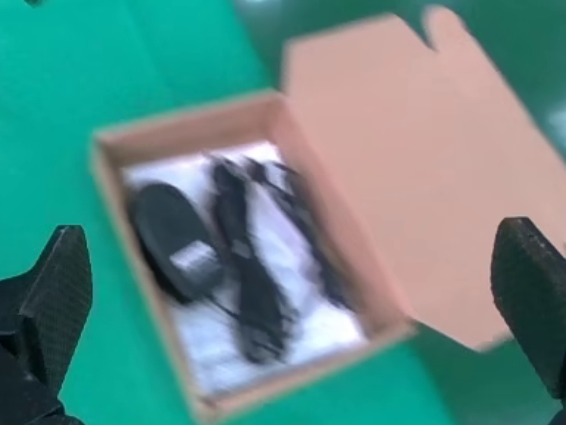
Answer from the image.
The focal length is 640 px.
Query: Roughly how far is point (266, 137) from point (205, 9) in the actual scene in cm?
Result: ~17.9 centimeters
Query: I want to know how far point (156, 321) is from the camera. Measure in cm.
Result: I'd estimate 50.3 centimeters.
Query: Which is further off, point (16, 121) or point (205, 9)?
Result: Point (205, 9), it's more distant.
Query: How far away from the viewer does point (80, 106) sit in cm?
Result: Its depth is about 57.5 centimeters.
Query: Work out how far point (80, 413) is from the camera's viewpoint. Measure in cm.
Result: The depth is 45.3 centimeters.
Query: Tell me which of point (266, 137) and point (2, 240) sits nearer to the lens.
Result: Closer: point (2, 240)
